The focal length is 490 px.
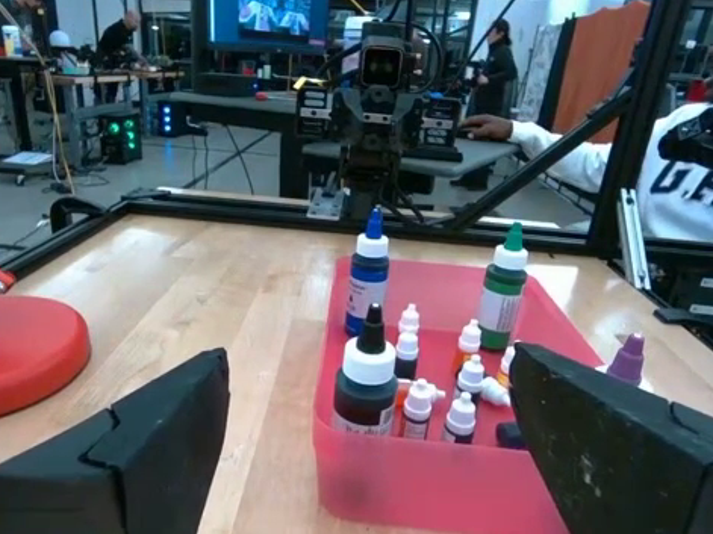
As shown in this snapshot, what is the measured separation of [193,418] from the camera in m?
0.081

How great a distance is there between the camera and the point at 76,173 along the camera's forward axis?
10.223ft

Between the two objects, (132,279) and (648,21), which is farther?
(648,21)

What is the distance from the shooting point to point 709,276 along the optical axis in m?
0.719

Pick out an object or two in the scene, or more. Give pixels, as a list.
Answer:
- person [674,180]

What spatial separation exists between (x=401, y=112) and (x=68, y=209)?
18.73 inches

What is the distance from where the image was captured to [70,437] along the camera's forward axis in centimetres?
6.3

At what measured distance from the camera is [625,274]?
2.244 ft

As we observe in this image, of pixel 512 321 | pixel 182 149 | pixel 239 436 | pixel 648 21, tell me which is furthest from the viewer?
pixel 182 149

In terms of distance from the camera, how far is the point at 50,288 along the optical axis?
48.9 cm

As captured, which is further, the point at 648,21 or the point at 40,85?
the point at 40,85

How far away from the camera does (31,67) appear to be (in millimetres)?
2929

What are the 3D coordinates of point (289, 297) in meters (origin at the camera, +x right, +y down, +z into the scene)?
(-0.074, 0.033, 0.529)

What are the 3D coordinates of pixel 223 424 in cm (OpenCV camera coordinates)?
(-2.7, 3.2, 9.8)

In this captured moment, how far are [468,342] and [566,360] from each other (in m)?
0.320

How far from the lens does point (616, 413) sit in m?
0.074

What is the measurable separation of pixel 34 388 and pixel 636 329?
569 millimetres

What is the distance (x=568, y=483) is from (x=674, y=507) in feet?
0.075
